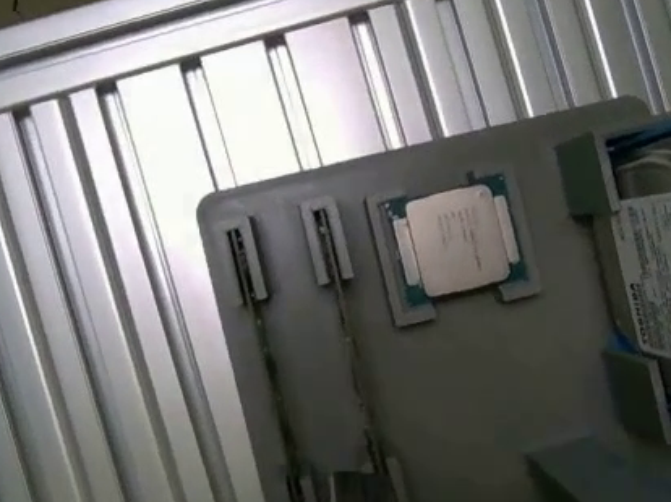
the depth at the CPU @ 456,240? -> 27.0 centimetres.
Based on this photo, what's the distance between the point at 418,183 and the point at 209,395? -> 13.3 centimetres.
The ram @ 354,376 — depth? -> 28.1 centimetres.
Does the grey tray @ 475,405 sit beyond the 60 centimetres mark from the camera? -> No.
